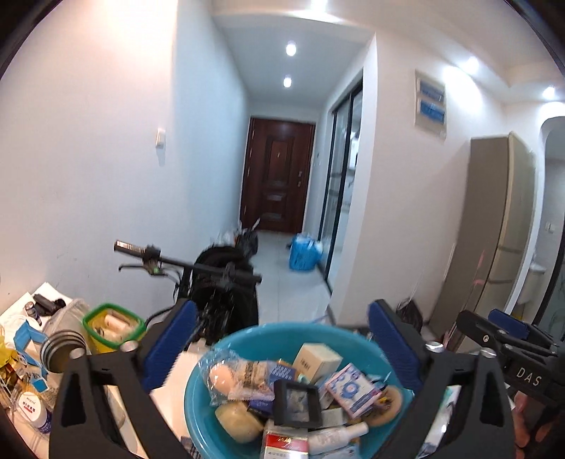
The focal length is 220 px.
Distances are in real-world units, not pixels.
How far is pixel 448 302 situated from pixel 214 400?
74.78 inches

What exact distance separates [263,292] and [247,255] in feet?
2.62

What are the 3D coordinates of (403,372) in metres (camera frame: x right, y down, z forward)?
(0.051, 0.056, 0.068)

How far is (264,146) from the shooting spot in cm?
366.4

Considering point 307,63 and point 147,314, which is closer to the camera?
point 147,314

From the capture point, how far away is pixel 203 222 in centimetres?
198.6

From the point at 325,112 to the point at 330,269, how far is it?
7.912 feet

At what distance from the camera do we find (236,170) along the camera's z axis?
122.72 inches

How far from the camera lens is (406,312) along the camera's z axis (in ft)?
4.74

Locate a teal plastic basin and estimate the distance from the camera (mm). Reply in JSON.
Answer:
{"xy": [243, 335], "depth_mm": 355}

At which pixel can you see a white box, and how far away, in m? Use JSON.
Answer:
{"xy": [316, 358], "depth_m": 0.327}

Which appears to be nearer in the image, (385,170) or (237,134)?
(385,170)

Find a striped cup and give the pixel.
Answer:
(64, 347)

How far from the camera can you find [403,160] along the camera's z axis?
4.065 ft

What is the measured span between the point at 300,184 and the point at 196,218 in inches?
98.85

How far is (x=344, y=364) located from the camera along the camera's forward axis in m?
0.36

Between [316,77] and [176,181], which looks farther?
[316,77]

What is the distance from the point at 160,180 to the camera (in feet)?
3.50

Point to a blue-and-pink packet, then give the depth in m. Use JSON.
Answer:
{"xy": [352, 388], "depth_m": 0.239}

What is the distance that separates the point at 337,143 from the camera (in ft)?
8.13

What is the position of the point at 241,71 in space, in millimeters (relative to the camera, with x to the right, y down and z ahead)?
(-526, -2146, 2153)

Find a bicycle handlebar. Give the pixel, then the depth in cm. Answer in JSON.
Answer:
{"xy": [190, 265], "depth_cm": 61.8}
